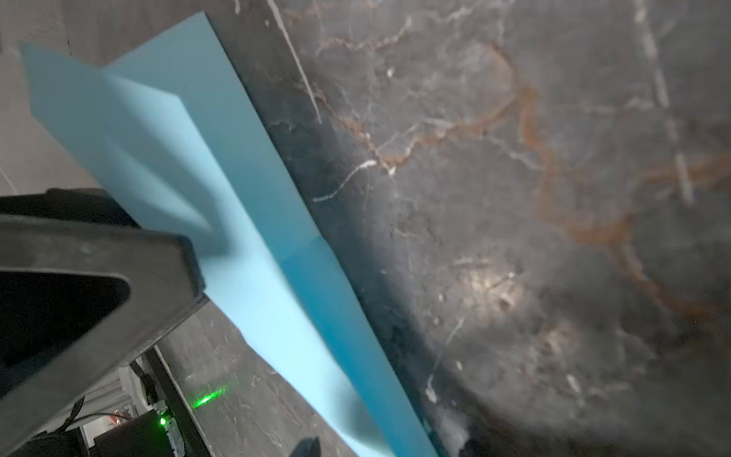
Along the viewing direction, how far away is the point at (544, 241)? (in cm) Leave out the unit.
6.7
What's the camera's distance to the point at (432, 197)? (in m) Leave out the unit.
0.085
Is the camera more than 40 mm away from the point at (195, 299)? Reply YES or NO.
YES.
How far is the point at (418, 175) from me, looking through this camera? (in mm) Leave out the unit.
87
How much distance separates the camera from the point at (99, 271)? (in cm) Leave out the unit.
8.7
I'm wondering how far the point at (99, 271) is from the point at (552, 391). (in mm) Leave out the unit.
103
